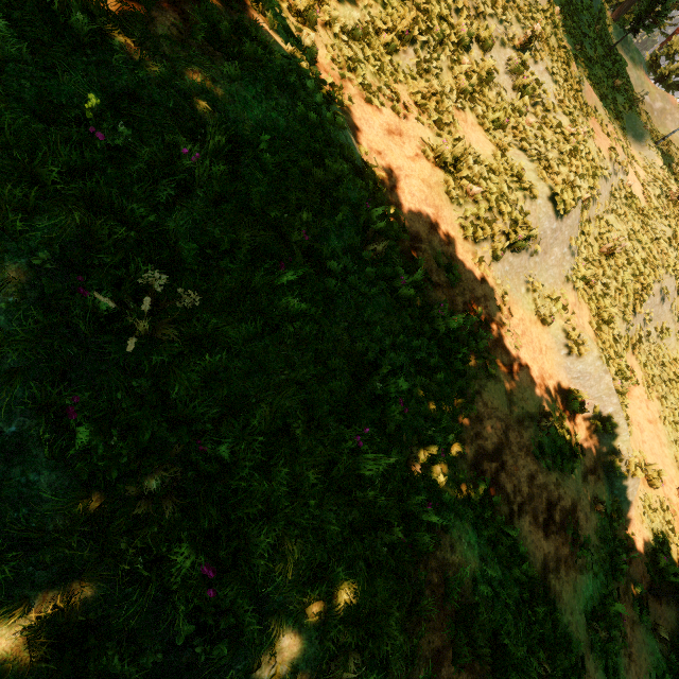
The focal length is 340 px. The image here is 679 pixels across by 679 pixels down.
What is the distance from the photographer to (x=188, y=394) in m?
2.74

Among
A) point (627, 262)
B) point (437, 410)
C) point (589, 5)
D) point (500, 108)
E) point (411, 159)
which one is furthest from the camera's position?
point (589, 5)

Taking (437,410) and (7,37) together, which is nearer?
(7,37)

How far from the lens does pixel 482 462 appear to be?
5.75m

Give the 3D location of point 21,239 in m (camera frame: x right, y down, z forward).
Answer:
(-2.14, -0.68, 2.29)

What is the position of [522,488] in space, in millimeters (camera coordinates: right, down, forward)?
(3401, 2770, 6309)

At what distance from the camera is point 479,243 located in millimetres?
8086

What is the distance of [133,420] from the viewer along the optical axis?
2.54 m

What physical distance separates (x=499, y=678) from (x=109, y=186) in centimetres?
623

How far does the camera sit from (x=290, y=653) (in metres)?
2.67

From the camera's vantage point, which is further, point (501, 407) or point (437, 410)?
point (501, 407)

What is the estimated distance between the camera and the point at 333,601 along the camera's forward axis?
2.87 meters

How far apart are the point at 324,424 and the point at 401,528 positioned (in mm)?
1246

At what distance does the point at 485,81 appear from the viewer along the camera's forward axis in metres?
10.3

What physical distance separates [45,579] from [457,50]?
1324cm

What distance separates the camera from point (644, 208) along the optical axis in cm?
1521

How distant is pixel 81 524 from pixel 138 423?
753mm

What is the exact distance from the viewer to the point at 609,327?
11672mm

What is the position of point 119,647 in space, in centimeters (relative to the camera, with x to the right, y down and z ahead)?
(-160, 224, 247)

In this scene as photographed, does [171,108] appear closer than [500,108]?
Yes

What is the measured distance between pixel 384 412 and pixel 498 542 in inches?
120

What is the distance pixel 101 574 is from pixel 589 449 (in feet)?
34.7

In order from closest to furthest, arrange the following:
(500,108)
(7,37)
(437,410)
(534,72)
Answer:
1. (7,37)
2. (437,410)
3. (500,108)
4. (534,72)
